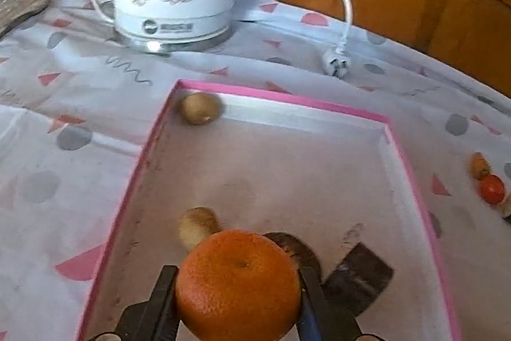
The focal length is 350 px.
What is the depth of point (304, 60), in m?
0.400
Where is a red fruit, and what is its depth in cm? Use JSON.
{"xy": [490, 185], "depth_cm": 27.8}
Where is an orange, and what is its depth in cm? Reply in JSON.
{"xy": [237, 283], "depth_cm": 9.8}
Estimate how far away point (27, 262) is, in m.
0.180
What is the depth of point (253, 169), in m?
0.256
